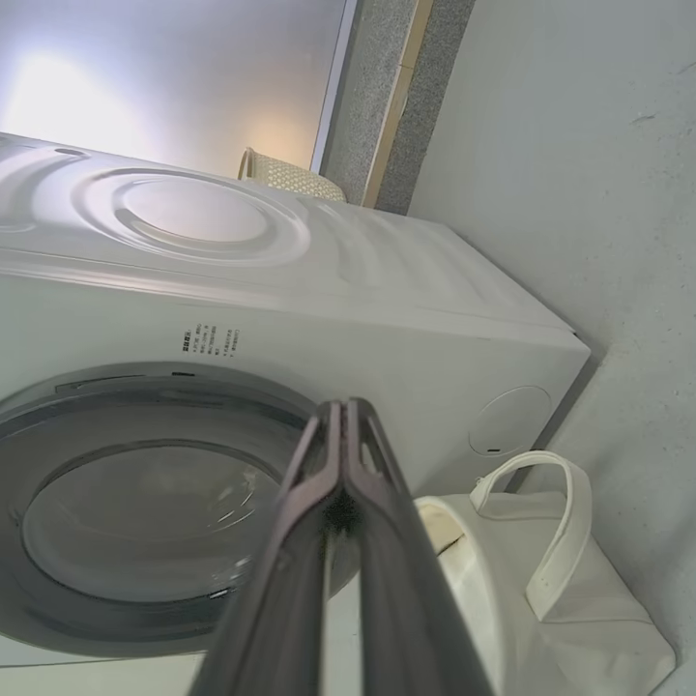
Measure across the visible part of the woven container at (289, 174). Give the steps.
Real size ≈ 23.8 cm
Edge pixels: (241, 162), (338, 187)
Apparent size = √((338 - 241)² + (187 - 162)²) = 100 px
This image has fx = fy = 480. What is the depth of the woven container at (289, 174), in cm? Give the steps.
Depth = focal length · real size / apparent size = 480 · 23.8 / 100 = 114.2 cm
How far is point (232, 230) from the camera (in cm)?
54.9
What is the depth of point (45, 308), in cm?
38.3
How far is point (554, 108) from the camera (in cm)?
70.2
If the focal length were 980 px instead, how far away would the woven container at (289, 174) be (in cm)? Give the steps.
Depth = focal length · real size / apparent size = 980 · 23.8 / 100 = 233.2 cm
